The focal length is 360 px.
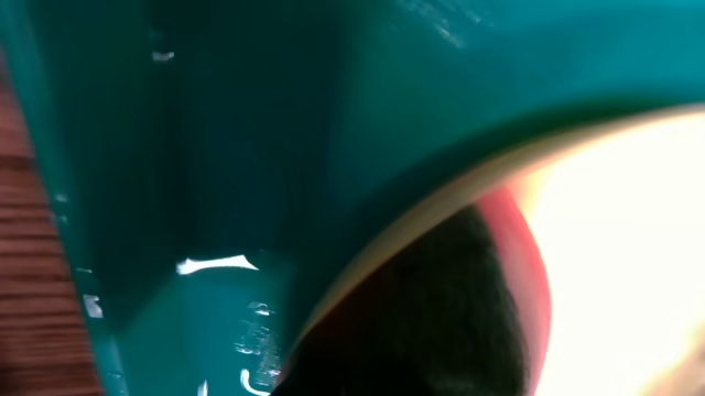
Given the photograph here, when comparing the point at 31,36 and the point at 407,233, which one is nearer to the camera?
the point at 31,36

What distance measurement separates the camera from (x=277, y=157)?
84 millimetres

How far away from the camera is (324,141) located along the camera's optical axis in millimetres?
84

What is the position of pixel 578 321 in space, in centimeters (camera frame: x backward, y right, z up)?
(-13.0, 8.3, -4.5)

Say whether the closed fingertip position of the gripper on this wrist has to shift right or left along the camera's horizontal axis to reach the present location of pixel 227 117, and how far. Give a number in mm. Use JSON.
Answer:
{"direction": "left", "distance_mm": 26}

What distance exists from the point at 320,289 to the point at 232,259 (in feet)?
0.081

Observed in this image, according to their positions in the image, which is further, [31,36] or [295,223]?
[295,223]

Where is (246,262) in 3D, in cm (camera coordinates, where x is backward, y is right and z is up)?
(-9.3, -2.8, -1.7)

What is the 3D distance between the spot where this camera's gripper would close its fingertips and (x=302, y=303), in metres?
0.015

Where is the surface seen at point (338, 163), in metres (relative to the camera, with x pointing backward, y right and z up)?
(-0.087, -0.004, 0.009)

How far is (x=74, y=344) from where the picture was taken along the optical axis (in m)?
0.093

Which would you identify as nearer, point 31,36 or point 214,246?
point 31,36

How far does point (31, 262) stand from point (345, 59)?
0.085 meters

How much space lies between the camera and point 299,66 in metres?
0.075

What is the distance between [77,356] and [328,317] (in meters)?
0.069

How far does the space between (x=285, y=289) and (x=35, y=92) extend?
69mm

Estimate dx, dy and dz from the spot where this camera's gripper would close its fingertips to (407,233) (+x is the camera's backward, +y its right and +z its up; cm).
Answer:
(-0.1, 1.5, 2.4)

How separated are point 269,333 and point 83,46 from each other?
8.1 cm

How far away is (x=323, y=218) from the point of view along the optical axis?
0.303 feet

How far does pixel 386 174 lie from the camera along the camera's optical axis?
0.090 metres

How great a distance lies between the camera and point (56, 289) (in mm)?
86

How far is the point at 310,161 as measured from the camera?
8.5 cm

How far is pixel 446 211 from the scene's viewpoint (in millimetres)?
97
